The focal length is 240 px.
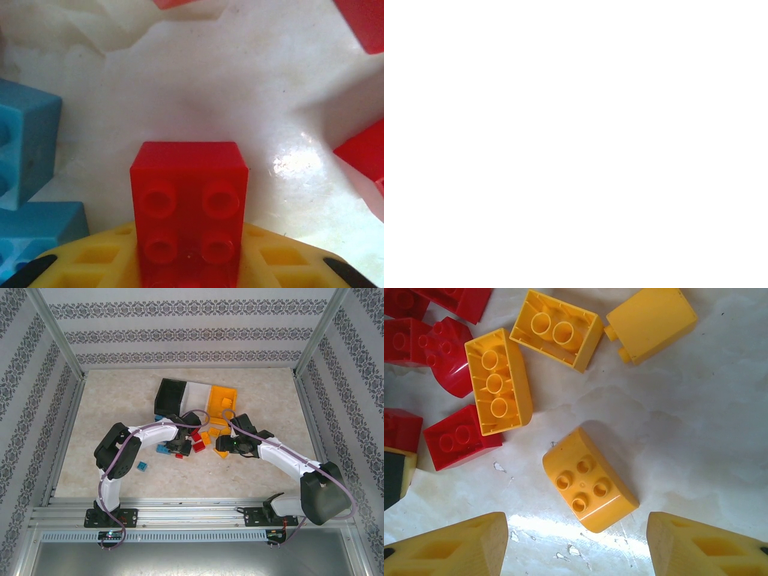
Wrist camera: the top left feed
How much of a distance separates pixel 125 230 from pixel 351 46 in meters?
0.091

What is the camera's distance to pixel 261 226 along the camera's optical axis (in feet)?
0.303

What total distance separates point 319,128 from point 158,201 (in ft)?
0.186

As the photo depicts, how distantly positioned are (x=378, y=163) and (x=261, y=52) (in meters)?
0.044

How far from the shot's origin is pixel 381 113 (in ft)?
0.245

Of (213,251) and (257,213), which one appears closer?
(213,251)

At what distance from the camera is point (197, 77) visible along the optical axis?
7.1 centimetres

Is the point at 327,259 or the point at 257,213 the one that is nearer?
the point at 327,259

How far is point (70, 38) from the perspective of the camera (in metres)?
0.068

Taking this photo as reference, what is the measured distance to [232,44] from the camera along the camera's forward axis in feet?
0.222

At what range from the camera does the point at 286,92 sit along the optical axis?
0.073m

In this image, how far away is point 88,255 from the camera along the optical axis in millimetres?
69

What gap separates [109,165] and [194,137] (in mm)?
32

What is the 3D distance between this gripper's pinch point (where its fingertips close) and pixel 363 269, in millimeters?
77

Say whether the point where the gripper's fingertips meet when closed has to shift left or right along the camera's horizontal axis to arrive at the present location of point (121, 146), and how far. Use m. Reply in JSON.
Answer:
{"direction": "left", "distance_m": 0.023}

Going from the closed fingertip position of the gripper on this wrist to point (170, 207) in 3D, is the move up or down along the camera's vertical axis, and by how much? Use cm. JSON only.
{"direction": "up", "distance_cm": 1.8}

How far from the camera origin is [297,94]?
0.239ft

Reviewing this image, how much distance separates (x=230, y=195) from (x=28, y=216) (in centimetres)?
7.0

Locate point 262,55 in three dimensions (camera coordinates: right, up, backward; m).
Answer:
(0.022, 0.027, -0.069)

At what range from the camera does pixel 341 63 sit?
6.9 centimetres

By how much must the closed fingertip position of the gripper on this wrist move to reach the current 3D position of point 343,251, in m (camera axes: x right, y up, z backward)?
(0.064, -0.010, -0.003)

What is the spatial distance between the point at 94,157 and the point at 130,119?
0.020 metres

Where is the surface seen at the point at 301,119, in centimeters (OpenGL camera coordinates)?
(3.6, 0.9, -7.6)

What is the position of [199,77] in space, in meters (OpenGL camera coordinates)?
(0.003, 0.021, -0.071)
